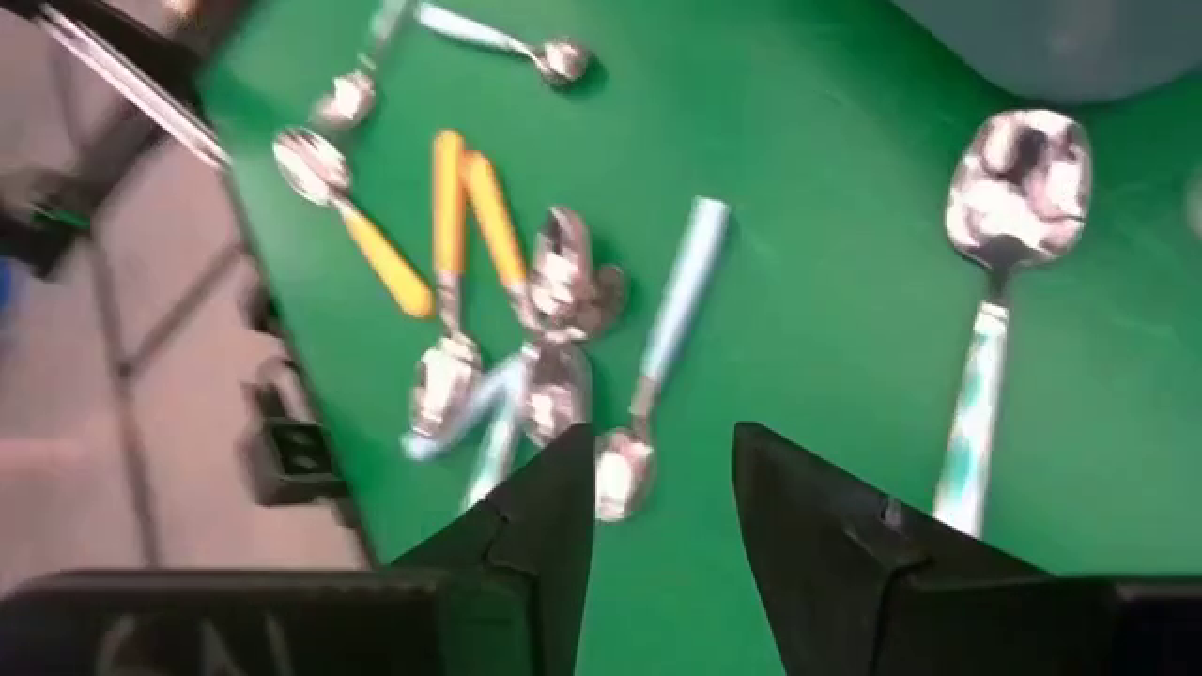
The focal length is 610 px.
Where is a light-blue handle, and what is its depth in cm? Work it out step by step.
Location: (707, 222)
Endpoints: (655, 381), (715, 201)
Size in the image = sqrt((715 - 655)^2 + (381 - 201)^2) = 190 px
Actual size: about 8.8 cm
Depth = focal length * actual size / size in the image = 610 * 8.8 / 190 = 28.3 cm
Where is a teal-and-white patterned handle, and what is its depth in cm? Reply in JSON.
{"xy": [962, 489], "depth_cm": 21.7}
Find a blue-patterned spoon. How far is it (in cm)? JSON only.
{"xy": [1020, 181], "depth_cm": 21.8}
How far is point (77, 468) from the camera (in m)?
2.202
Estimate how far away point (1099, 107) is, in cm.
22.5
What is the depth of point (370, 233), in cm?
39.3
